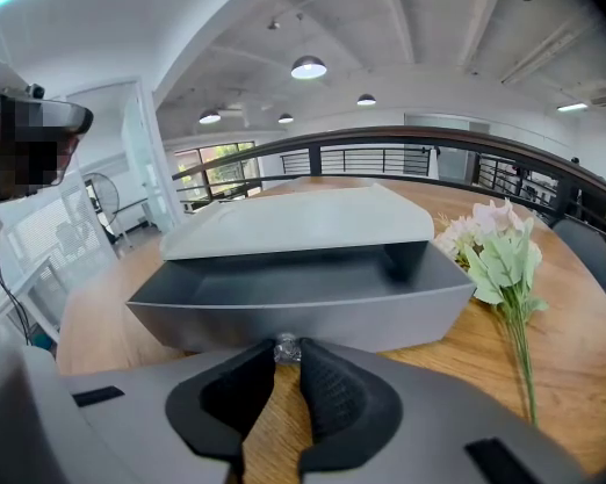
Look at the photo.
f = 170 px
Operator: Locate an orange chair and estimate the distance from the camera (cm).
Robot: I can't answer that: there isn't an orange chair in the photo.
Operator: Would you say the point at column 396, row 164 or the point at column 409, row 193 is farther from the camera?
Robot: the point at column 396, row 164
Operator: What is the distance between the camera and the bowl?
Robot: I don't see a bowl.
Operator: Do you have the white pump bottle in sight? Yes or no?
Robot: no
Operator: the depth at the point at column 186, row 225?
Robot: 17.8 centimeters
